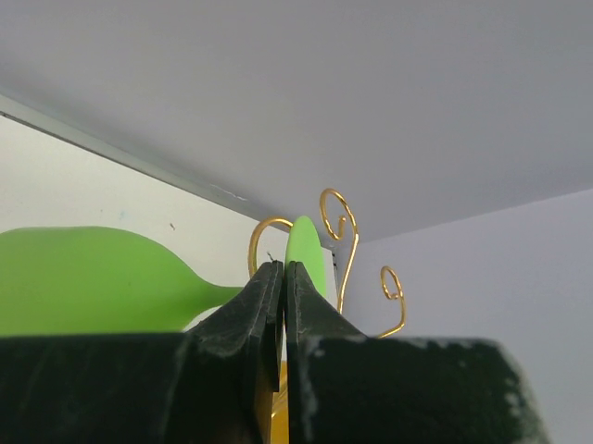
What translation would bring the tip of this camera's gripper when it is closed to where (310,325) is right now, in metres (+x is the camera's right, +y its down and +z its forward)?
(0.007, 0.006, -0.068)

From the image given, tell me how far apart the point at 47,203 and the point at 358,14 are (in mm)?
405

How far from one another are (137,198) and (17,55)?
0.214 metres

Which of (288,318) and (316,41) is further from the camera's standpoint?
(316,41)

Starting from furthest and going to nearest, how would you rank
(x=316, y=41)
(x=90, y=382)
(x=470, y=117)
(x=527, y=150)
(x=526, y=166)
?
(x=526, y=166), (x=527, y=150), (x=470, y=117), (x=316, y=41), (x=90, y=382)

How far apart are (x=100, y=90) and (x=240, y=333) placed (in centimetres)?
46.3

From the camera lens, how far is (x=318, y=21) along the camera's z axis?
367mm

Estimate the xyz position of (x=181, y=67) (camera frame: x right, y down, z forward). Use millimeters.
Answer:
(-136, -181, 410)

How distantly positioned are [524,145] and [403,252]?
1.540 ft

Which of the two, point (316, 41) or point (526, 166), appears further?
point (526, 166)

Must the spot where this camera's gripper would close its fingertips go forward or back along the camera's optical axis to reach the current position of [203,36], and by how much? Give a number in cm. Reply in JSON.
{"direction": "forward", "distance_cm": 22.4}

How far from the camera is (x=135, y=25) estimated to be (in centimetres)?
35.6

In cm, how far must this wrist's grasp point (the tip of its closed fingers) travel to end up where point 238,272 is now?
54.7

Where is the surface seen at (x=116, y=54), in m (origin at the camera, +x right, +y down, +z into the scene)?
(-0.198, -0.185, 0.385)

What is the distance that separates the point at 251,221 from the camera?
2.483 feet

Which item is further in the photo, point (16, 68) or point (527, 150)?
point (527, 150)

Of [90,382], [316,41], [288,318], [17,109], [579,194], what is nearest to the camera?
[90,382]

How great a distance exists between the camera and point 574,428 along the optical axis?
76.5 cm

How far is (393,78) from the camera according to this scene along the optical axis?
45.3 centimetres

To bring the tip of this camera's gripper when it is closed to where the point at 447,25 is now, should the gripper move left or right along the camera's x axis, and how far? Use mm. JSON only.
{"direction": "right", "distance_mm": 161}

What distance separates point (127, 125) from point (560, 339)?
97.0 cm

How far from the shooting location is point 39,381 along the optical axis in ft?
0.102

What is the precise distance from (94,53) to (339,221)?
0.606 m

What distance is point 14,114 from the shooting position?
418 millimetres

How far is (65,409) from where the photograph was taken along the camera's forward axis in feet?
0.098

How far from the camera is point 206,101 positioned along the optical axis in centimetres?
46.6

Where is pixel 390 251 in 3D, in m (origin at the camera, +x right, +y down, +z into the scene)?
(0.262, 0.075, 1.059)
